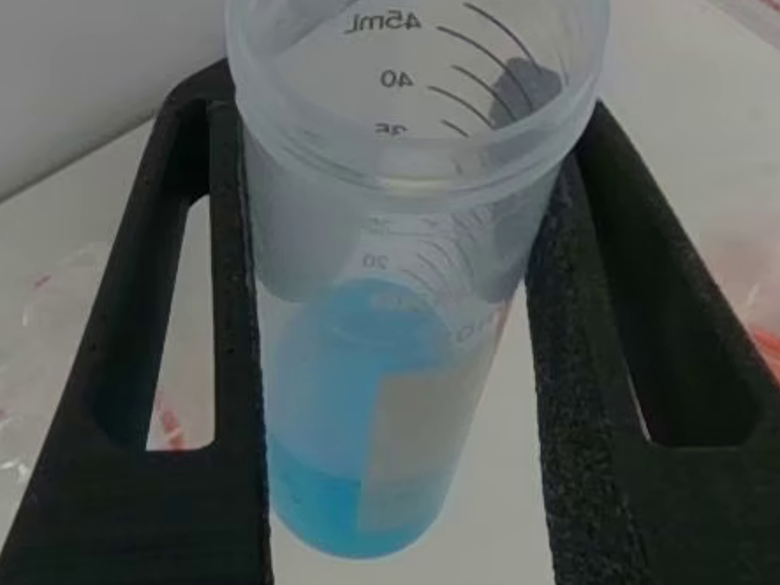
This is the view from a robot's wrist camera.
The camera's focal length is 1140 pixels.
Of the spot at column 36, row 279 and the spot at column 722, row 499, the spot at column 722, row 499 is higher.
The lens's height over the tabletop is 16.4 inches.
